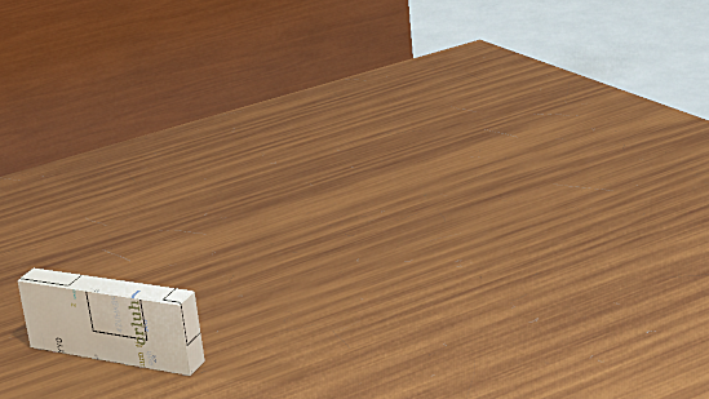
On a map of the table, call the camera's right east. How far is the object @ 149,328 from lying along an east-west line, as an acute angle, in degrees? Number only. 24
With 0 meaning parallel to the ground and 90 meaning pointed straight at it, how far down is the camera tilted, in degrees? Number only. 24
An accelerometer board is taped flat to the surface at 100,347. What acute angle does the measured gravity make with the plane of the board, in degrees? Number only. 0
